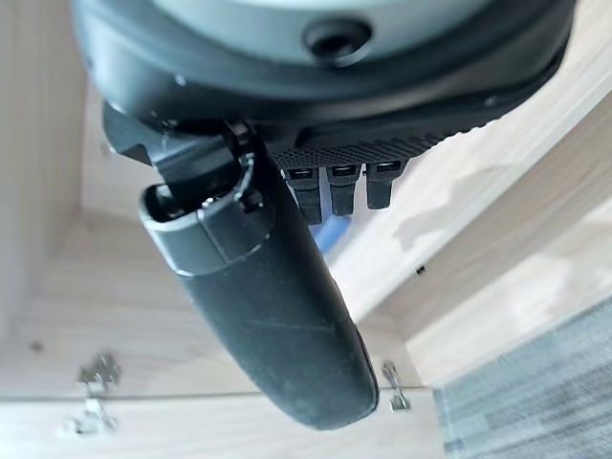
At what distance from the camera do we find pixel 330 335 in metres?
0.07

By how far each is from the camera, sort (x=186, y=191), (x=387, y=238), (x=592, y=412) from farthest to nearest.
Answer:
(x=592, y=412) > (x=387, y=238) > (x=186, y=191)

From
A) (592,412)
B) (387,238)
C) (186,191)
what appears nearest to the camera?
(186,191)

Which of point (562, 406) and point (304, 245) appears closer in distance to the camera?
point (304, 245)

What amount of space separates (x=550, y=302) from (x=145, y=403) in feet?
2.07

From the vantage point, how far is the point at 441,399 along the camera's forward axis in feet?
2.04

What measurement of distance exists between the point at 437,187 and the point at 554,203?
335 mm

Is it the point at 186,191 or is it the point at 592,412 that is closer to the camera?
the point at 186,191

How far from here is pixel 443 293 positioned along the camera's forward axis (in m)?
0.61

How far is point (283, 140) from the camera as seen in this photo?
6.3cm

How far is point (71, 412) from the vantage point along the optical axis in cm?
34.2

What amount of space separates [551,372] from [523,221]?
10.45 inches

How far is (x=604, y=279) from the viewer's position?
1.361ft

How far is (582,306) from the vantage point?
464 millimetres

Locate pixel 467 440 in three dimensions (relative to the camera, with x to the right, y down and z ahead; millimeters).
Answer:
(334, 415, 587)

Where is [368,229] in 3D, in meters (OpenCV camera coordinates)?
(0.081, -0.010, 0.360)

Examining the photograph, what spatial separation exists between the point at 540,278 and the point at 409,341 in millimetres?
291

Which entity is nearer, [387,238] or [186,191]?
[186,191]

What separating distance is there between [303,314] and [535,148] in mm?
245

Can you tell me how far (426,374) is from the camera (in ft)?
2.07

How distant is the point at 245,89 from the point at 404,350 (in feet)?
2.26

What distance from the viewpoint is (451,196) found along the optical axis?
267 mm

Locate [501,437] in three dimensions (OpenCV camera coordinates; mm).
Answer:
(373, 377, 539)
